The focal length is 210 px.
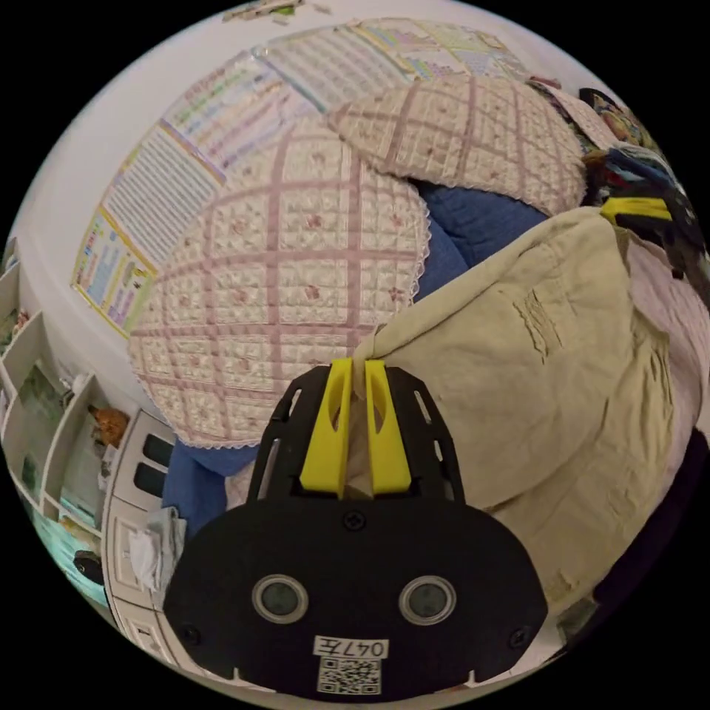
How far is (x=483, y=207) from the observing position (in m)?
0.50

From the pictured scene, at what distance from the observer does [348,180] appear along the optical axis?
472 mm

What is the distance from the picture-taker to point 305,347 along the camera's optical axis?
0.58 meters

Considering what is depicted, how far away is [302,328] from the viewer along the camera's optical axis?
563 millimetres

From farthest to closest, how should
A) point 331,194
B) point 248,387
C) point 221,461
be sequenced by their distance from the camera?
point 221,461
point 248,387
point 331,194

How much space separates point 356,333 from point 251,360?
1.085ft

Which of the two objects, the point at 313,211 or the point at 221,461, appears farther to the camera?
the point at 221,461

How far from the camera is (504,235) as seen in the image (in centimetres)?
54.1

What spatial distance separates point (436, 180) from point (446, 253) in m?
0.26

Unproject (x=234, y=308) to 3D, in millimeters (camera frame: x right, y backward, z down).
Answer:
(-369, -546, -159)

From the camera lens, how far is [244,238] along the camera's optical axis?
0.49 metres

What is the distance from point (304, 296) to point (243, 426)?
0.50 meters

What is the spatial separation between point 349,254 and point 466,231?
42.6cm

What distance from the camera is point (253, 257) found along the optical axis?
504 millimetres

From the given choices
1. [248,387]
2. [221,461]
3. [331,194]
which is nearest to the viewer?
[331,194]

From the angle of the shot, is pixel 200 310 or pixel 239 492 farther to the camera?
pixel 239 492

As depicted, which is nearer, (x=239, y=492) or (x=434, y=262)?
(x=434, y=262)

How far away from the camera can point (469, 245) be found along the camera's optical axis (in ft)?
1.97

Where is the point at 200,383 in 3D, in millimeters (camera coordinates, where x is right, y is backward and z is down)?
(-580, -629, 81)

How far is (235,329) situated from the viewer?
1.851 feet

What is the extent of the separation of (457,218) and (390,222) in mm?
259

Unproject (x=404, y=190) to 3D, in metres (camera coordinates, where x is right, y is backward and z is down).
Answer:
(0.144, -0.518, -0.540)

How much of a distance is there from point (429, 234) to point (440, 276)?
0.14 m
